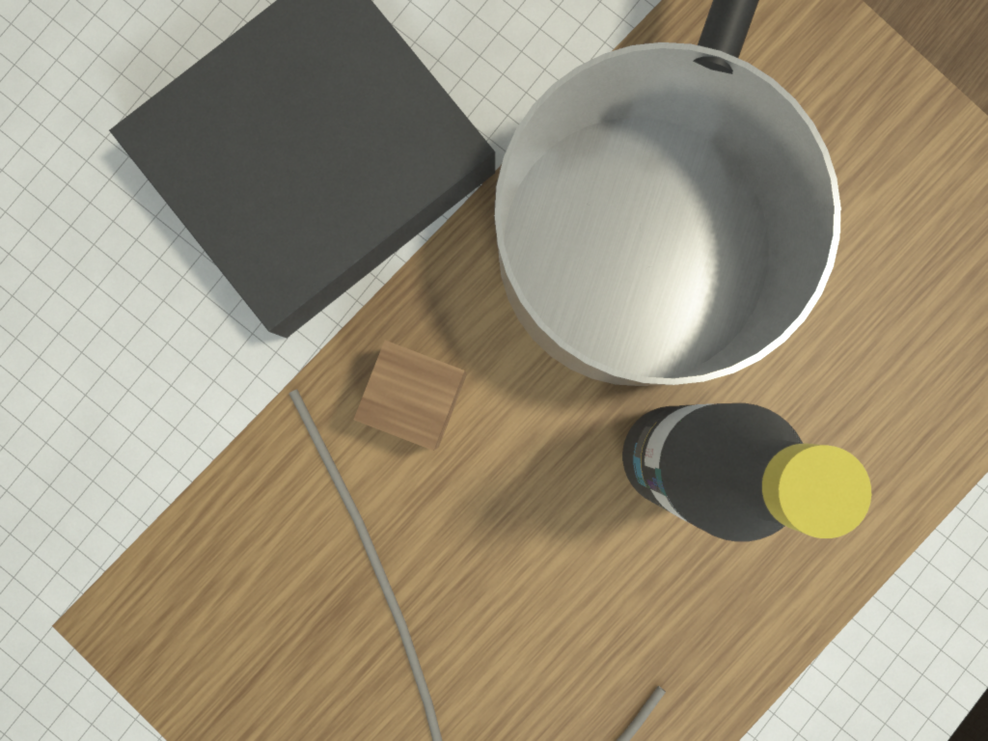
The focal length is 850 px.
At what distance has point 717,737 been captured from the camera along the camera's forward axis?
1.625ft

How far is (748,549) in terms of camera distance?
501mm

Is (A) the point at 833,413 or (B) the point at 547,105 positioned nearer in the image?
(B) the point at 547,105

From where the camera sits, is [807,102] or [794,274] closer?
[794,274]

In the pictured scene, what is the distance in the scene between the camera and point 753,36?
51.7 cm

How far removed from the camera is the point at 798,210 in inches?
18.05

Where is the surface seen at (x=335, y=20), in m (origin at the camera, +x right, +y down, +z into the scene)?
(-0.089, -0.196, 0.473)

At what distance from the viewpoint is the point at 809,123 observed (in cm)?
41.8

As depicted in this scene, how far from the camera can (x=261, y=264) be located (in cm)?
46.6

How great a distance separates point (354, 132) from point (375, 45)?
0.051 metres

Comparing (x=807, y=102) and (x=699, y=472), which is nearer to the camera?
(x=699, y=472)

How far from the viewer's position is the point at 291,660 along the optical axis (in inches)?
19.57

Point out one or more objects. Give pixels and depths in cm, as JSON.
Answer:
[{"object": "pot", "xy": [667, 211], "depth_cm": 50.7}, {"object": "box", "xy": [306, 153], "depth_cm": 46.9}]

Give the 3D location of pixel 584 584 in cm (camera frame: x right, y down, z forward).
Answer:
(5.3, 12.6, 50.0)

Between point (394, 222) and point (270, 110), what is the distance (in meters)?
0.093

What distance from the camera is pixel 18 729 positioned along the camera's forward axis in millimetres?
495

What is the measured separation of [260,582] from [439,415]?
153 millimetres

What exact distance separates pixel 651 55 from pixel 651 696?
35.5cm
